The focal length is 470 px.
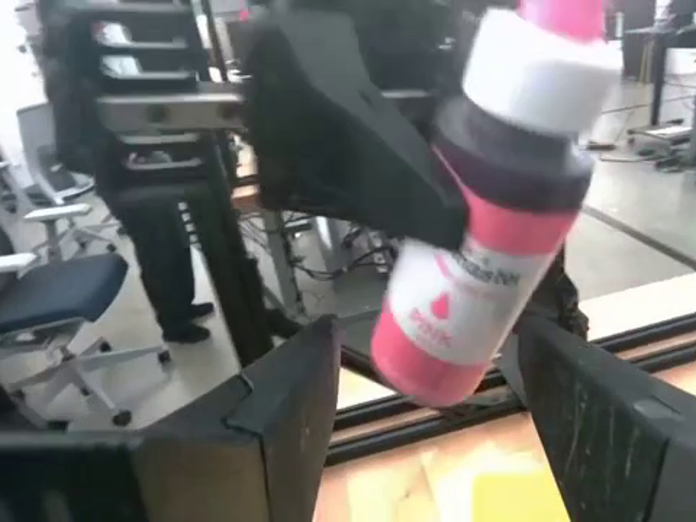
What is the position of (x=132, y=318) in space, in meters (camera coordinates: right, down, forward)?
(-1.232, 0.331, 2.834)

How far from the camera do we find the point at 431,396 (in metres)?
0.121

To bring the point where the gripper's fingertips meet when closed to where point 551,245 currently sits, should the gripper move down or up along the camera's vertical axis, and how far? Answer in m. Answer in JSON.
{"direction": "up", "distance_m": 0.021}

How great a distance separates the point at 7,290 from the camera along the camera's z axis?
2.153 meters

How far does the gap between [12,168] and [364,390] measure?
4.178 metres

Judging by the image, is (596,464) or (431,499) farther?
(431,499)

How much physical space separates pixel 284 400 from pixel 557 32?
77mm

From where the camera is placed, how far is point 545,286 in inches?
21.10

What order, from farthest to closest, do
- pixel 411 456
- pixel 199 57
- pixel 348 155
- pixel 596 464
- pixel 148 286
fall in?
pixel 148 286 > pixel 411 456 > pixel 199 57 > pixel 348 155 > pixel 596 464

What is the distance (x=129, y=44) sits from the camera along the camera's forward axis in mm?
152

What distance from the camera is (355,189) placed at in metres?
0.125

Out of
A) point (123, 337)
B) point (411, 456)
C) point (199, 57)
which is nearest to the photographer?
point (199, 57)

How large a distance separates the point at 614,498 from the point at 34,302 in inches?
91.04

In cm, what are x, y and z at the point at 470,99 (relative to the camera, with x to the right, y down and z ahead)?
(2.4, -3.2, 9.0)

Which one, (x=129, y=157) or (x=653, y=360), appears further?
(x=653, y=360)

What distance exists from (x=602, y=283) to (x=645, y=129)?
265.8 cm

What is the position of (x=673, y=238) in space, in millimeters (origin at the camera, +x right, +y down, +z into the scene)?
(1914, -132, 2573)

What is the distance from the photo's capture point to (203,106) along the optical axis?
0.160 metres

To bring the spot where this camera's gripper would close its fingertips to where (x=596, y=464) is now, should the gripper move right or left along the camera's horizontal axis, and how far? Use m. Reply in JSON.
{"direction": "right", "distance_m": 0.019}

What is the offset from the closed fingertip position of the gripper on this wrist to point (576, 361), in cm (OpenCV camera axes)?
(1.8, -0.1, -3.1)

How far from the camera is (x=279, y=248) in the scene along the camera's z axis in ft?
6.143

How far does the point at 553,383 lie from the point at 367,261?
233.1cm

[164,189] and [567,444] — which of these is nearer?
[567,444]

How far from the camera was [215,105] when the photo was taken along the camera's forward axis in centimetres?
16.0

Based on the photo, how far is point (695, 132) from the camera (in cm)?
314.2

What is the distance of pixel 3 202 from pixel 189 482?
15.135ft

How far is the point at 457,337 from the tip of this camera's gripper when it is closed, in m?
0.006
